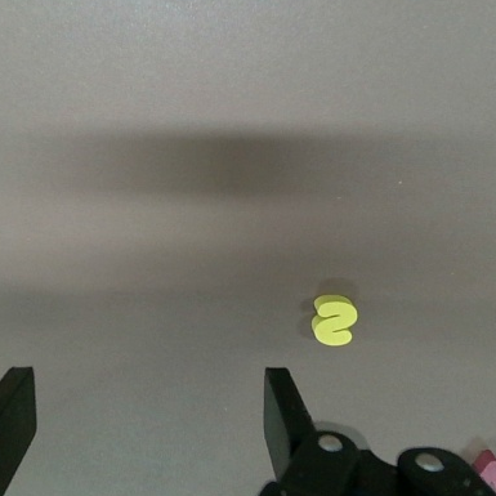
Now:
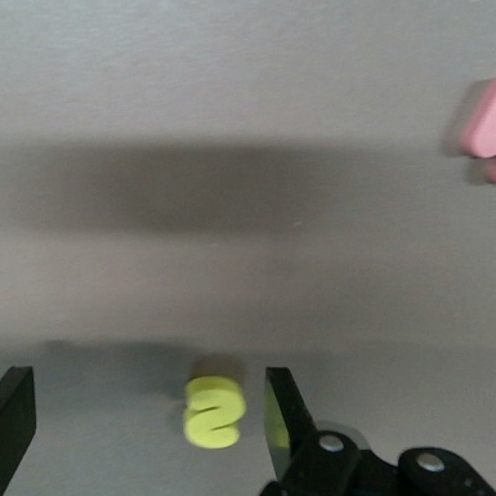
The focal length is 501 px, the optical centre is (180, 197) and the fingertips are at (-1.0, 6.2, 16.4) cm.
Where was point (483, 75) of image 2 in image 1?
out of view
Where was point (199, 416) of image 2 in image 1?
[324, 321]
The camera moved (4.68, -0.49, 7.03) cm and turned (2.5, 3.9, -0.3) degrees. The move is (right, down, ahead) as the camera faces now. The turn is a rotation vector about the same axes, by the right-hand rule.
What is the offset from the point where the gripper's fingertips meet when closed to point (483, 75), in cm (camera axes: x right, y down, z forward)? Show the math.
Same point in image 1: out of view, so can't triangulate
Depth ≈ 15.6 cm
Right of the camera ≈ 9.6 cm
Down from the camera ≈ -3.9 cm
From the fingertips = (right, down, depth) - fingertips = (9.6, -3.9, 15.6) - (-1.0, 6.2, 16.4) = (10.6, -10.1, -0.8) cm
Between the fingers? no
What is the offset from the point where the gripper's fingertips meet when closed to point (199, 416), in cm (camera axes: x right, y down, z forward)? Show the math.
Same point in image 1: (324, 321)
Lens distortion: small
Corrected for the turn = (324, 321) rotated by (-2.5, -3.9, 0.3) degrees = (288, 343)
Disparity in x = 288 - 199 = 89 px
Pixels from centre = 288 - 180 = 108 px
Depth = (focal length × move right - pixels from centre × move ahead) / disparity = (501 × 4.68 - 108 × 7.03) / 89 = (2344.68 - 759.24) / 89 = 1585.44 / 89 = 17.8 cm
Right of the camera = (x - centre x) × depth / focal length = (199 - 180) × 17.8 / 501 = 0.7 cm
Down from the camera = (y - centre y) × depth / focal length = (416 - 197) × 17.8 / 501 = 7.8 cm
From the fingertips = (right, down, depth) - fingertips = (0.7, 7.8, 17.8) - (-1.0, 6.2, 16.4) = (1.7, 1.6, 1.4) cm
Between the fingers? maybe
